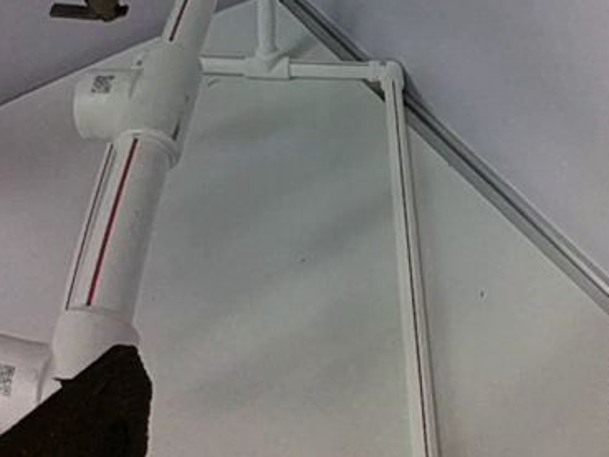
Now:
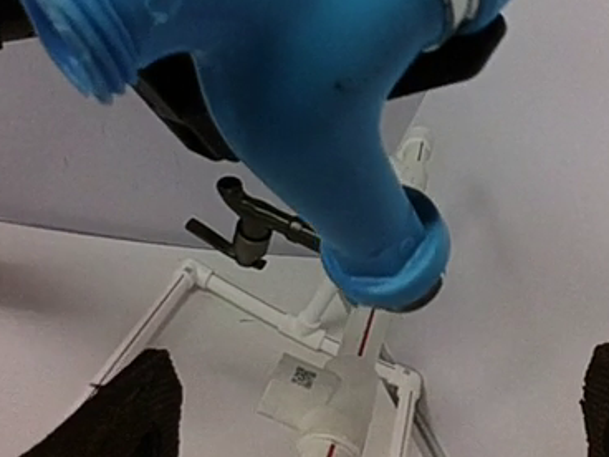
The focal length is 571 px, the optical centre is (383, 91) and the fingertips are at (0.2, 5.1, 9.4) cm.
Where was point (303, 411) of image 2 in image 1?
[112, 118]
